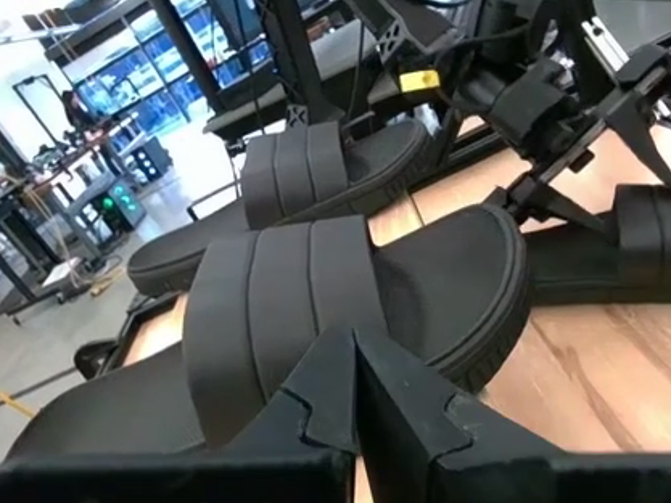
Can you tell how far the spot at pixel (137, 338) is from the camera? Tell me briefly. 75.0 centimeters, roughly.
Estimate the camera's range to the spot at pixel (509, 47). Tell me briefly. The spot at pixel (509, 47) sits about 42.9 centimeters away.
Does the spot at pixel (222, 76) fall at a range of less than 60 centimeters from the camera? No
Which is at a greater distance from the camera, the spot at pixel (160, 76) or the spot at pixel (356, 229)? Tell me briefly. The spot at pixel (160, 76), I'd say.
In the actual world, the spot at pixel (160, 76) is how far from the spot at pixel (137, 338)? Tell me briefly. Straight line: 499.5 centimeters.
